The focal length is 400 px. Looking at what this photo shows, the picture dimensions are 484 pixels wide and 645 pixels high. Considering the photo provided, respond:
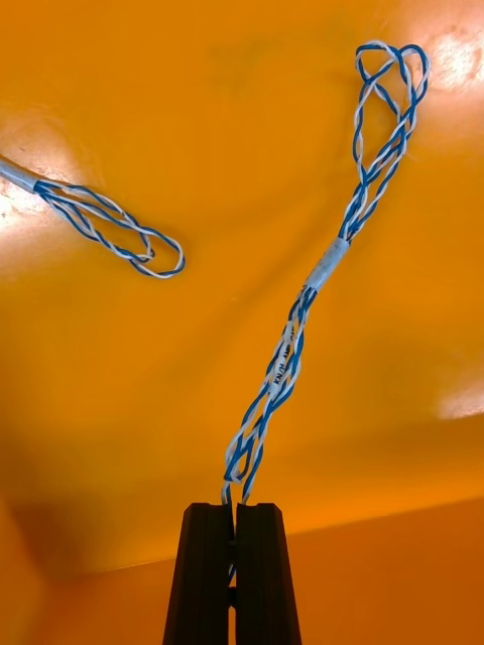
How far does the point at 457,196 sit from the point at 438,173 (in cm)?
1.1

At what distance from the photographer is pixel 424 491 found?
184 mm

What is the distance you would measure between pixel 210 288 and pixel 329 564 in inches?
5.29

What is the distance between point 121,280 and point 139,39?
0.081 m

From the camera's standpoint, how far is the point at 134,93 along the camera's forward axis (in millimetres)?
133

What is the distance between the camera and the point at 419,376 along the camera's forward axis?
165 mm

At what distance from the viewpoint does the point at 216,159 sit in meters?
0.139

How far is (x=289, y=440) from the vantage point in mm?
176

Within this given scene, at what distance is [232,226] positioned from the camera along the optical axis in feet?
0.481

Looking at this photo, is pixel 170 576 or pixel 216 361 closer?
pixel 216 361

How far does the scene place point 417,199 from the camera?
0.142 m

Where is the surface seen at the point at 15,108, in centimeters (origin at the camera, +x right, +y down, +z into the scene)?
(-7.5, -7.4, 13.5)

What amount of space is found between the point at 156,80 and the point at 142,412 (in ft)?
0.420

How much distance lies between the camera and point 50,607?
19.5cm

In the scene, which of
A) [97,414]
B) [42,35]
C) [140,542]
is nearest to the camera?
[42,35]

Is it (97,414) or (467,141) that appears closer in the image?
(467,141)

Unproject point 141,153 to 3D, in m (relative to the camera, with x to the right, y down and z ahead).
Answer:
(-0.032, -0.059, 0.139)

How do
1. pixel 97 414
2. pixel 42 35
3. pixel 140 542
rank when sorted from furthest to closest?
1. pixel 140 542
2. pixel 97 414
3. pixel 42 35

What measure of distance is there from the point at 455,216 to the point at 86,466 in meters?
0.187

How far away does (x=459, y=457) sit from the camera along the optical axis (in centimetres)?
17.7

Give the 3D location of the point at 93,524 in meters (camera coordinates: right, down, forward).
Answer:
(-0.069, 0.100, 0.195)

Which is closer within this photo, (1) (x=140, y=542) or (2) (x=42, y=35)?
(2) (x=42, y=35)

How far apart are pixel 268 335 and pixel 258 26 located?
10.6 centimetres
